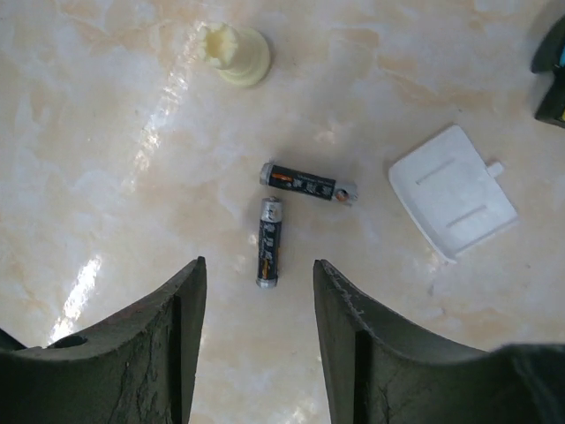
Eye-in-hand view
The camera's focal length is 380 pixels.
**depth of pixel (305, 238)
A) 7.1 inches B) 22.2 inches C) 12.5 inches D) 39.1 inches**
A)

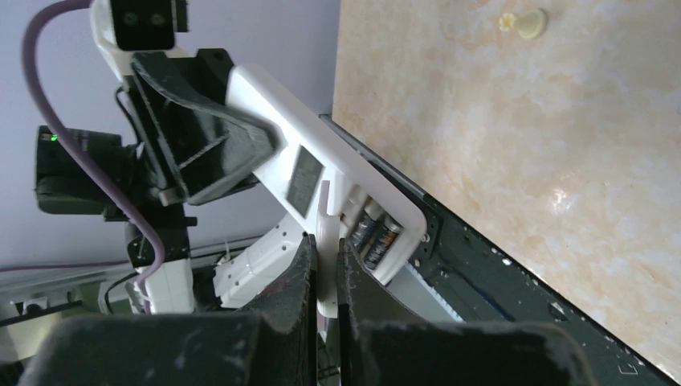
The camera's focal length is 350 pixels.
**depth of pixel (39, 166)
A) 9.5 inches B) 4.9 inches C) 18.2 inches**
A)

